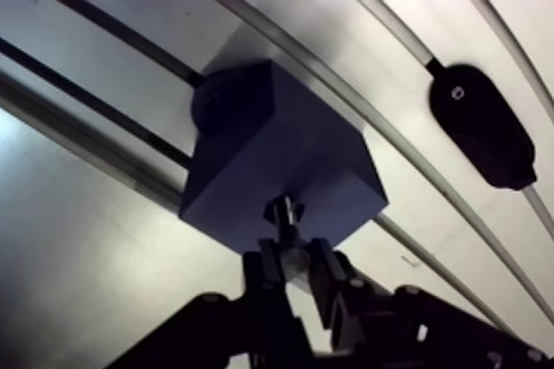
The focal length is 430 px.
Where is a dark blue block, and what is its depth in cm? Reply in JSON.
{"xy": [281, 147], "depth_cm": 18.2}
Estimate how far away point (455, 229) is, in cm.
29.0
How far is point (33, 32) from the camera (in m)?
0.22
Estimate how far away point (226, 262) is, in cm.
31.5
